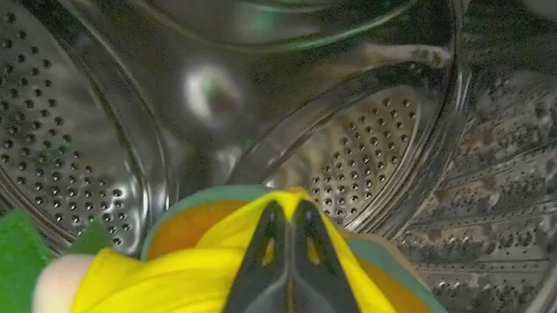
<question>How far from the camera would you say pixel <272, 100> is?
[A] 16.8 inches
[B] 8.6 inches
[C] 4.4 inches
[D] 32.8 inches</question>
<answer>A</answer>
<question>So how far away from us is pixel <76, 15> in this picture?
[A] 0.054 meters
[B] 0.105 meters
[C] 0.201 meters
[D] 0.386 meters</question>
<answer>D</answer>
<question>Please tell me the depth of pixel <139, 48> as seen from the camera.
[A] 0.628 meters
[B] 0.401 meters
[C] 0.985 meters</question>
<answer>B</answer>
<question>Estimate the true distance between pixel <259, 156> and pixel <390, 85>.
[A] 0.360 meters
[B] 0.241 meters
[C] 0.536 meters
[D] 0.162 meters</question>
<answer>D</answer>
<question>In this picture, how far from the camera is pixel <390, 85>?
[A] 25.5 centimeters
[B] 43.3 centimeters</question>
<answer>B</answer>
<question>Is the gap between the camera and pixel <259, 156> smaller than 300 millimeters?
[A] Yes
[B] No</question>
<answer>B</answer>
